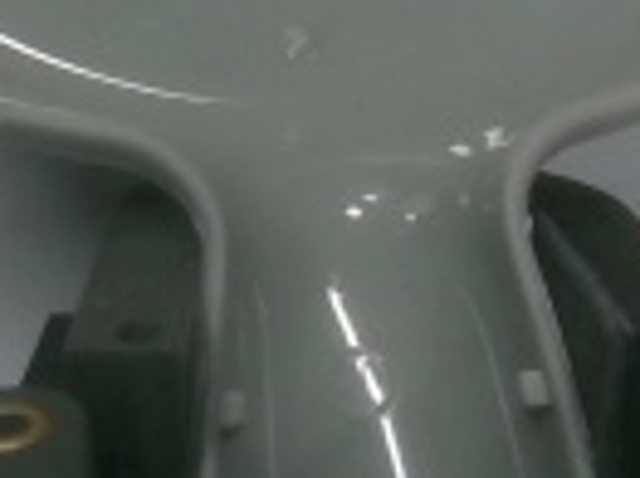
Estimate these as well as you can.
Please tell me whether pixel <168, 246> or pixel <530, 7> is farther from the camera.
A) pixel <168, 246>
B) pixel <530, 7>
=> B)
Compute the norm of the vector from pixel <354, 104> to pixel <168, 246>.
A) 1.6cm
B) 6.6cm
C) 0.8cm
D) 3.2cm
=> D)
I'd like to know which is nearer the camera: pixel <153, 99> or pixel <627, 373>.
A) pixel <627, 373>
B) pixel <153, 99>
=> A)
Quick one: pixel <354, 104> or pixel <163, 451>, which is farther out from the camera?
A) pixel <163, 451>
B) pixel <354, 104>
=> B)
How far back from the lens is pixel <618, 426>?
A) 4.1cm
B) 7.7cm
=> B)
